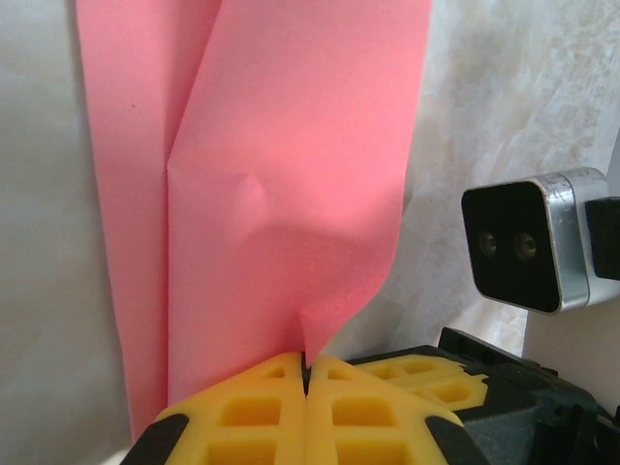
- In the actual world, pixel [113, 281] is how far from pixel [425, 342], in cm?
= 15.4
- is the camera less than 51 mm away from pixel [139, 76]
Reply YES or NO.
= NO
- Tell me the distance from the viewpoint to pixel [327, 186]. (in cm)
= 9.1
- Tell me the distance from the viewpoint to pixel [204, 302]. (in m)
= 0.079
